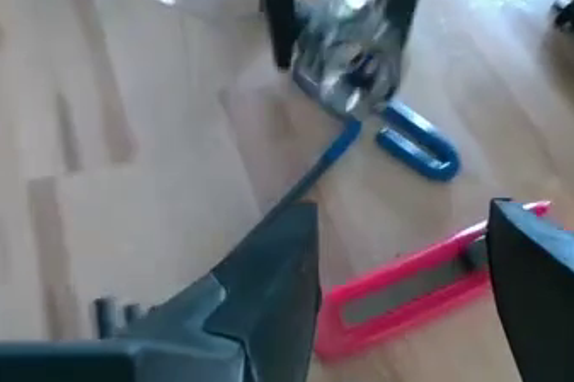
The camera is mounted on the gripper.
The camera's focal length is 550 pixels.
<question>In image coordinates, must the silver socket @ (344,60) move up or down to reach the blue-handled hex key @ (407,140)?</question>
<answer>down</answer>
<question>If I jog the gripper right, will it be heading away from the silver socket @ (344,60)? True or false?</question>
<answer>true</answer>
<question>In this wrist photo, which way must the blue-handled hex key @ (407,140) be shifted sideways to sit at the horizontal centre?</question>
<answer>left</answer>
